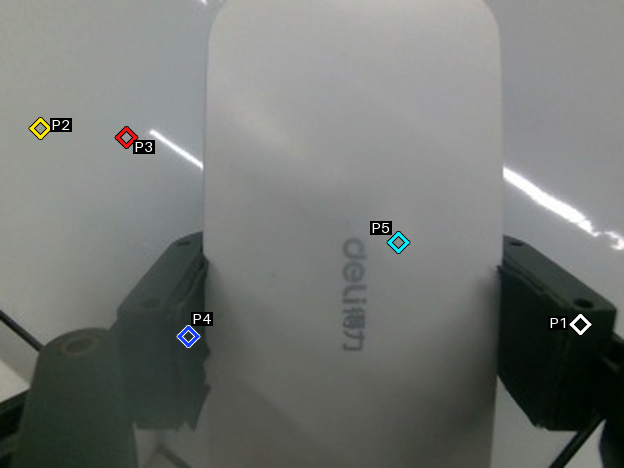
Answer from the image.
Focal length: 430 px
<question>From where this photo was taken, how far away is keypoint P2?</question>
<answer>around 15.3 cm</answer>
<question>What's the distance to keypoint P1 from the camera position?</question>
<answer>around 6.8 cm</answer>
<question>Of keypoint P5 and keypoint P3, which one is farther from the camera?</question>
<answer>keypoint P3</answer>
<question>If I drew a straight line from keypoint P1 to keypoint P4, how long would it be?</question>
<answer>around 6.5 cm</answer>
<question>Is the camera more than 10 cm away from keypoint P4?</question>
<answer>no</answer>
